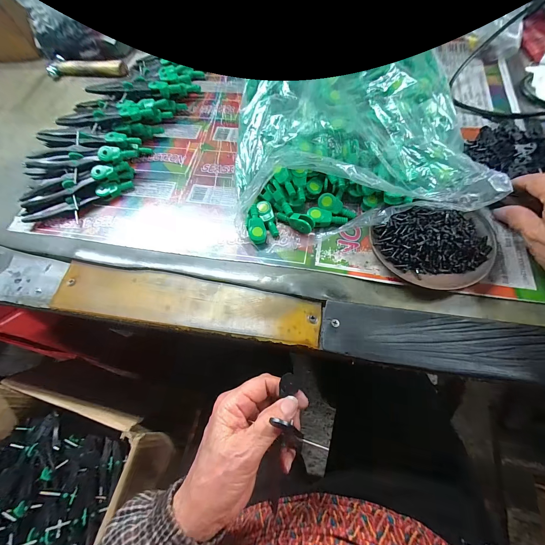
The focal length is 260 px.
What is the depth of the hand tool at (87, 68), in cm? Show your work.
Edge pixels: (46, 70), (128, 67)
Actual span across the line of sight ≈ 14.9 cm
Apparent span = sqrt((128 - 46)^2 + (70 - 67)^2) = 82 px
Depth = focal length * actual span / apparent span = 260 * 14.9 / 82 = 47.2 cm
